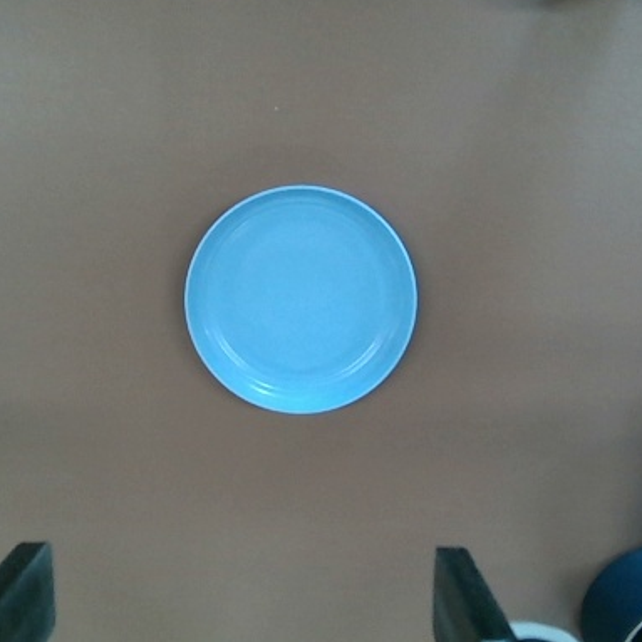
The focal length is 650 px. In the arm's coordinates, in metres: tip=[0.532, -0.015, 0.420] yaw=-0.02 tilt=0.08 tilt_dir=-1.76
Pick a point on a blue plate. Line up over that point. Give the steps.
Blue plate: pixel (302, 300)
Going straight down, the gripper lands at: (282, 301)
Error right in the image ≈ 0.018 m
Error up in the image ≈ 0.000 m
Image right, in the arm's axes = (cos(yaw), sin(yaw)) = (cos(-0.02), sin(-0.02)) = (1.000, -0.020)
Image up, in the arm's axes = (-sin(yaw), cos(yaw)) = (0.020, 1.000)
Move = error right · image right + error up · image up = 0.018 · (1.000, -0.020) + 0.000 · (0.020, 1.000) = (0.018, 0.000) m
New position = tip + move = (0.532, -0.015) + (0.018, 0.000) = (0.550, -0.015) m
Distance to move = √(0.018² + 0.000²) = 0.018 m
Lined up to begin with (within 0.02 m)? 0.018 < 0.02, so yes
